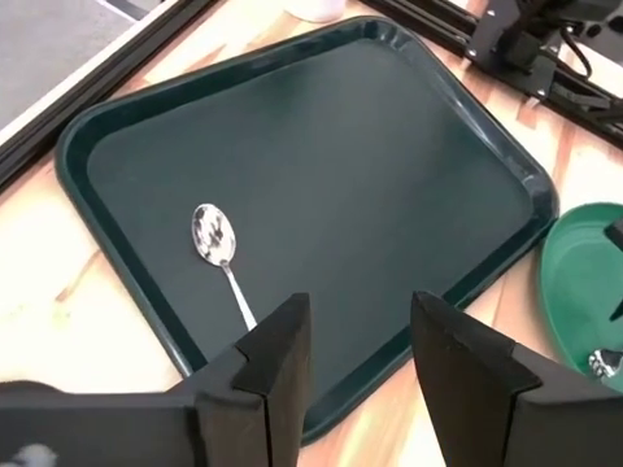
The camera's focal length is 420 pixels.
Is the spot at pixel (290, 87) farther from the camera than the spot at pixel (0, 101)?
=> No
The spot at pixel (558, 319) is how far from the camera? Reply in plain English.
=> 16.8 inches or so.
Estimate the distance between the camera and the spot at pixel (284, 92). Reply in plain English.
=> I'd estimate 18.7 inches.
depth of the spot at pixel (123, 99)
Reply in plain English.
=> Depth: 15.7 inches.
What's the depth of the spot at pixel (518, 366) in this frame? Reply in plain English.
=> I'd say 2.5 inches.
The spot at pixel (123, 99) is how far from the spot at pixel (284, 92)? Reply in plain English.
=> Approximately 6.6 inches.
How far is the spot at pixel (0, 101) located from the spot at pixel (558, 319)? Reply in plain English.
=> Roughly 63.8 inches in a straight line.
